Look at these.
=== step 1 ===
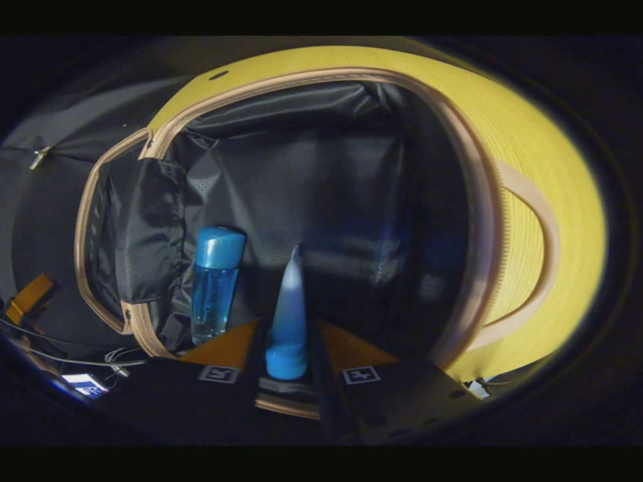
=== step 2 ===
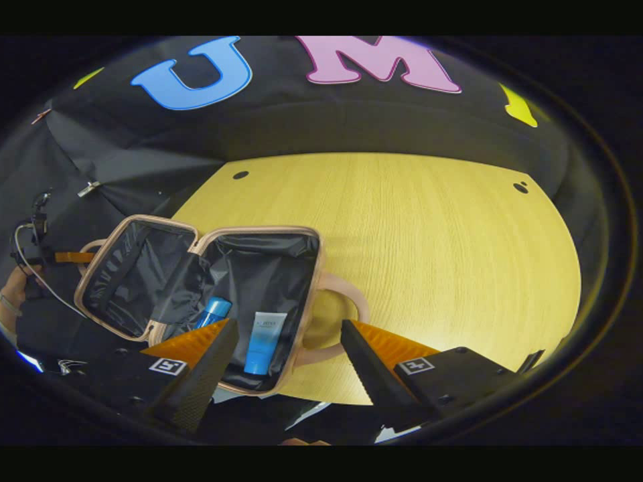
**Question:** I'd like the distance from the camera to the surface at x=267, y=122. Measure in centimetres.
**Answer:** 48.6 centimeters

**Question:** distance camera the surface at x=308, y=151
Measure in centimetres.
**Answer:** 59.7 centimeters

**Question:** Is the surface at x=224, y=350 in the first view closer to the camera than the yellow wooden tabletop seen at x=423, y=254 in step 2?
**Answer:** yes

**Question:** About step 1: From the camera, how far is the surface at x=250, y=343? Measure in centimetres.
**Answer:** 10.0 centimeters

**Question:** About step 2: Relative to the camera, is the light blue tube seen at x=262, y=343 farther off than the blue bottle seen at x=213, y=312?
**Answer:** no

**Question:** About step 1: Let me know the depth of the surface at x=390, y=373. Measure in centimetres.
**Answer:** 6.8 centimeters

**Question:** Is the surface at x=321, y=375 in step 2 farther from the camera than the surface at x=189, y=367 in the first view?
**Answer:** yes

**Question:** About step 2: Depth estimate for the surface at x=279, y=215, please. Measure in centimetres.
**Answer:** 43.4 centimeters

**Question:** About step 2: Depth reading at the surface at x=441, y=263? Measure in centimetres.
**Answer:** 31.2 centimeters

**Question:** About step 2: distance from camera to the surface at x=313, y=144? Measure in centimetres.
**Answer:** 56.7 centimeters

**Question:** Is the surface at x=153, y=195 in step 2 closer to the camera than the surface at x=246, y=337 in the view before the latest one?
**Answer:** no

